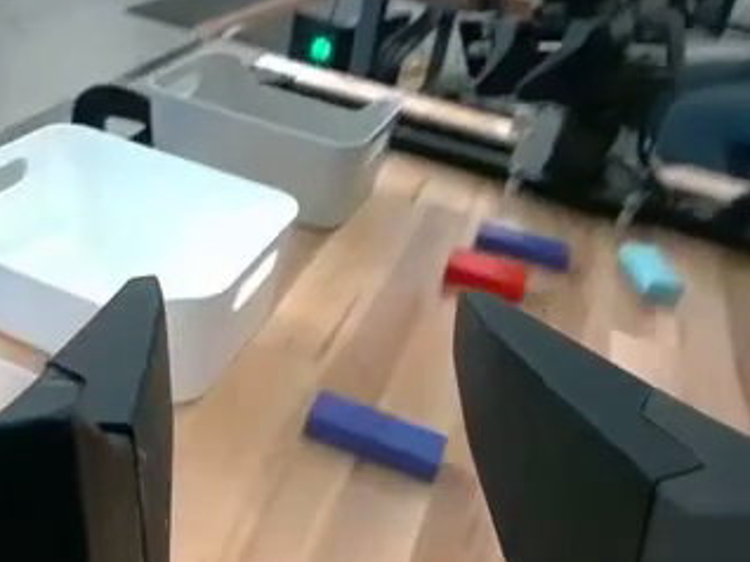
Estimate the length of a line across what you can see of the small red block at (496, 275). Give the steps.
Actual span ≈ 5.8 cm
Edge pixels: (449, 264), (525, 283)
Span in the image = √((525 - 449)² + (283 - 264)²) = 78 px
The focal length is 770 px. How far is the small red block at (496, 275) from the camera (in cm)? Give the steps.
Depth = focal length × actual span / span in the image = 770 × 5.8 / 78 = 57.3 cm
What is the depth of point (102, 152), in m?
0.540
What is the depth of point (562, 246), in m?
0.635
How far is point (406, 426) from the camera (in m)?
0.423
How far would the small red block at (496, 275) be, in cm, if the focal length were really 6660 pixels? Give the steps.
Depth = focal length × actual span / span in the image = 6660 × 5.8 / 78 = 495.2 cm
